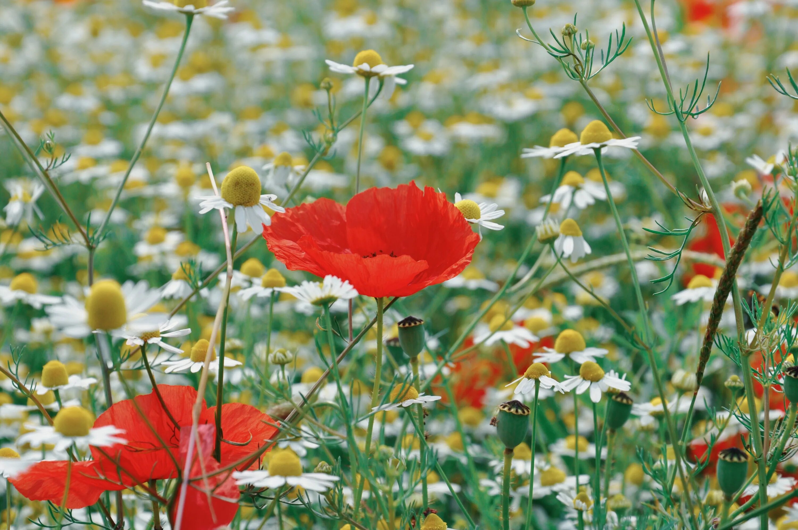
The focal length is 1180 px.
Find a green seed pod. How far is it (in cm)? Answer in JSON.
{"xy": [512, 423], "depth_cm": 38.1}
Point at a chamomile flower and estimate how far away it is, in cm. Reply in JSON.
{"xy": [107, 309], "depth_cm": 30.3}
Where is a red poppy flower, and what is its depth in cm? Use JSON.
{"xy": [144, 447], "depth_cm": 35.6}
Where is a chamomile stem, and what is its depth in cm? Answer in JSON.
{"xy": [220, 357], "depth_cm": 35.3}
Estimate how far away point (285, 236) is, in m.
0.386
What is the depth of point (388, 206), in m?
0.396
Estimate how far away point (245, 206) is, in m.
0.374
